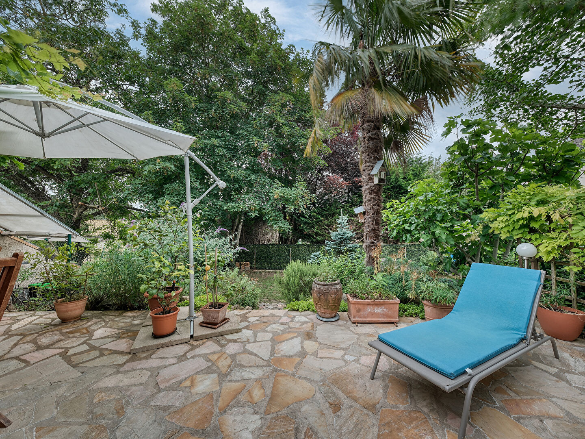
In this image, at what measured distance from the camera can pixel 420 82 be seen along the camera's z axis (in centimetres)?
388

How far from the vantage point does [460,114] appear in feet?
9.96

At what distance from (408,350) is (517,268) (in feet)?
4.83

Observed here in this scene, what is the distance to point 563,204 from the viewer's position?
2.47m

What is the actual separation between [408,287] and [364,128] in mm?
2870

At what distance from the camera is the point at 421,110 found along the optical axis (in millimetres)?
4312

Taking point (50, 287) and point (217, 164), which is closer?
point (50, 287)

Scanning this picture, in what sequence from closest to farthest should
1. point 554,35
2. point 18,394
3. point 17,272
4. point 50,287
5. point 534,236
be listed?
point 17,272, point 18,394, point 534,236, point 50,287, point 554,35

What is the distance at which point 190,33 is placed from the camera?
25.5ft

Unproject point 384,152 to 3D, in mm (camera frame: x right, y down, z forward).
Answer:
(1996, -1443, 4914)

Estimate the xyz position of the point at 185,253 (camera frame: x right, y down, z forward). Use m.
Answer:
(-1.94, 0.60, 4.10)

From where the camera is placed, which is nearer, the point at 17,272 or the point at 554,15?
the point at 17,272

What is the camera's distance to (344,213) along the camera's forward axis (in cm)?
993

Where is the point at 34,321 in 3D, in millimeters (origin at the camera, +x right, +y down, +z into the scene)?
(-3769, 1486, 3322)

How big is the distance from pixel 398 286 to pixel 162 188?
292 inches

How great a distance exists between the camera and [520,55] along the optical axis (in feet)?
16.8

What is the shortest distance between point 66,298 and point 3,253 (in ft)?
11.2

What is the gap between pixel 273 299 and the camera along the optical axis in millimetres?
5676

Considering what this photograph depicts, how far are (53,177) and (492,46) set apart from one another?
1229 cm

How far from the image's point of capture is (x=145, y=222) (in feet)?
11.2

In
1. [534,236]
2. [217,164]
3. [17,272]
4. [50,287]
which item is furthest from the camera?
[217,164]

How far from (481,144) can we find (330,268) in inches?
109

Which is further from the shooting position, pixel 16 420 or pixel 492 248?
pixel 492 248
